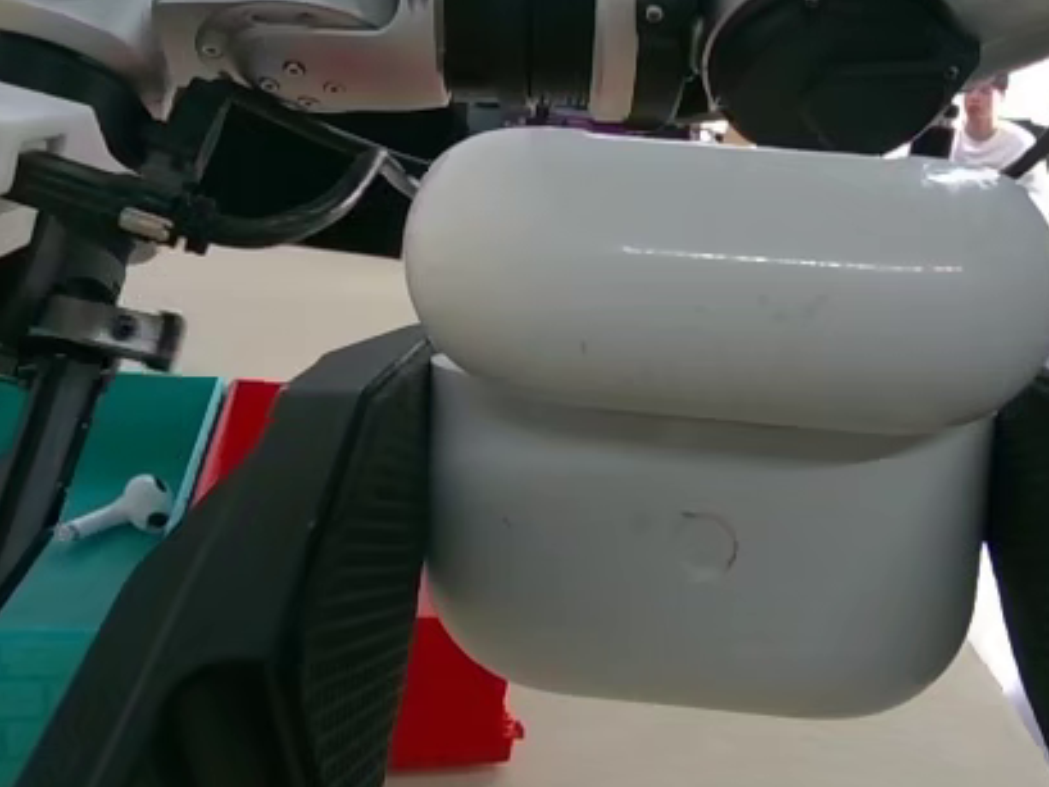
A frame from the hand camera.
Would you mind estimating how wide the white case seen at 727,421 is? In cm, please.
4.7cm

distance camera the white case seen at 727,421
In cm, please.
8.2cm

